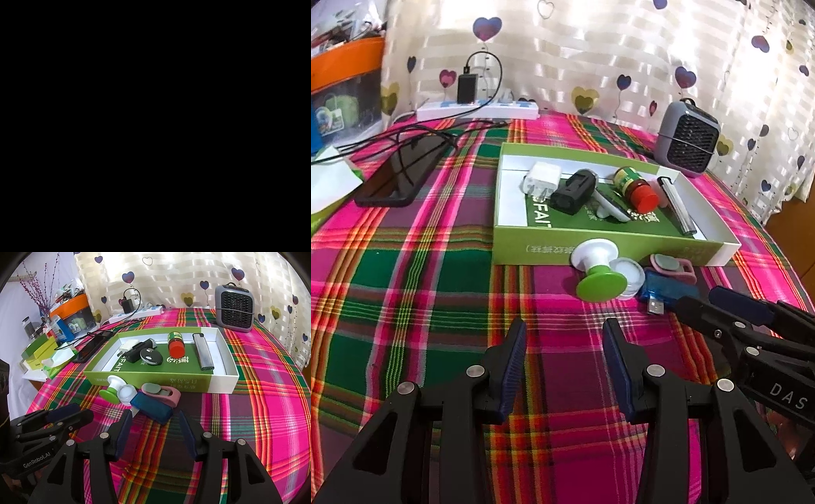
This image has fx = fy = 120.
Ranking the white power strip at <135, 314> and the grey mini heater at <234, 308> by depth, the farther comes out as the white power strip.
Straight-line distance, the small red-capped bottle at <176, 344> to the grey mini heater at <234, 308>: 216 mm.
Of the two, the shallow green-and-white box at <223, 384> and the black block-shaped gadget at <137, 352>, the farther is the black block-shaped gadget.
